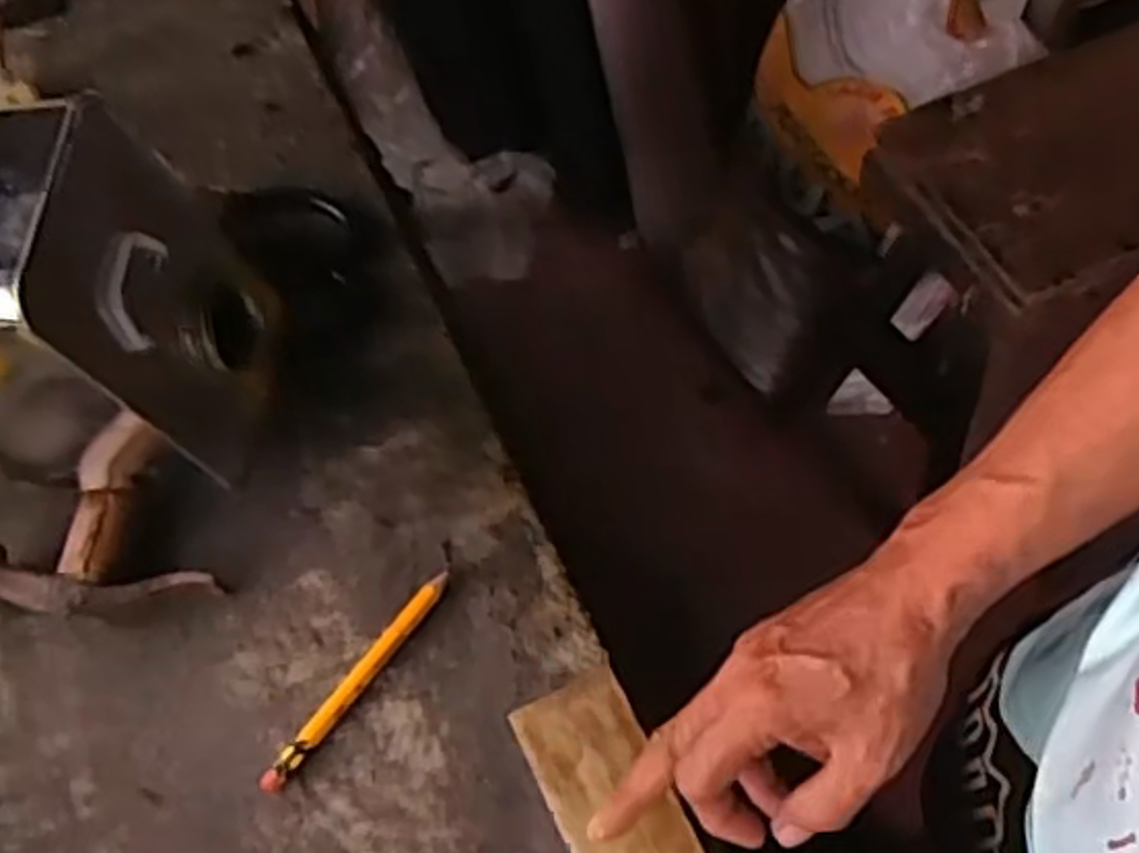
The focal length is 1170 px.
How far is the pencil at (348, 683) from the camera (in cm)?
53.4
